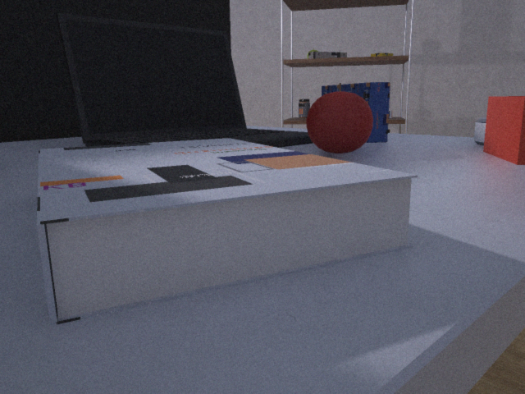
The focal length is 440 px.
Comparing how far the book at (202, 219) and the laptop at (156, 84) are from the camera, the nearer is the book.
Given point (172, 276) and point (271, 27), the farther one from the lens is point (271, 27).
In the comparison between point (130, 190) and point (136, 160), the closer to the camera is point (130, 190).
Taking depth into account, the laptop at (156, 84) and the book at (202, 219) are 23.6 inches apart.
Comparing point (44, 201) and point (151, 161), the smaller distance from the camera belongs to point (44, 201).
The z-distance from the camera to point (39, 281) is 6.6 inches.
Straight-line distance, point (39, 281) to point (151, 161): 3.9 inches.
